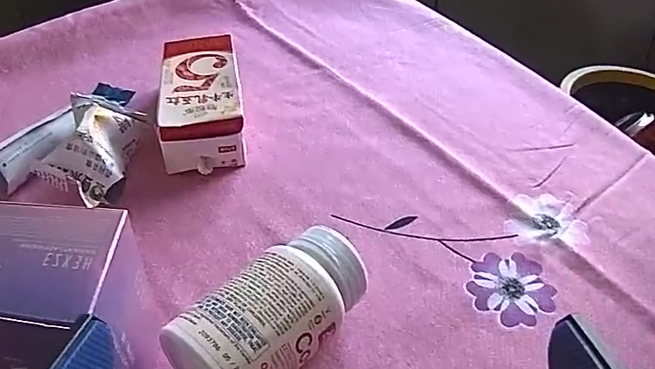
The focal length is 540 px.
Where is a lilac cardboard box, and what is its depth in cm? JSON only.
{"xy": [7, 285], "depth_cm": 15.4}
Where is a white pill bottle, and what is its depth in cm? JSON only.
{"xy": [258, 328], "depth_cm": 18.8}
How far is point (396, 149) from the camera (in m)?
0.340
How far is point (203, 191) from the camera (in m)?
0.307
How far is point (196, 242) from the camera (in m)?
0.276
